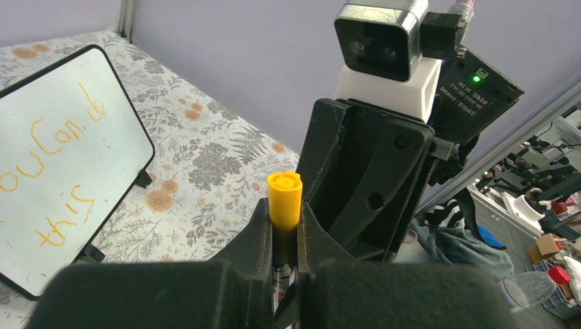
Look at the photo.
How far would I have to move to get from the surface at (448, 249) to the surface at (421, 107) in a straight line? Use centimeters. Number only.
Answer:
72.5
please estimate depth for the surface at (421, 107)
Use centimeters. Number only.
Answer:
16.3
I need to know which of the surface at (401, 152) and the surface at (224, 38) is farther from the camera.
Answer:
surface at (224, 38)
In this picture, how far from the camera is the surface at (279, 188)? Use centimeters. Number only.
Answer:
9.9
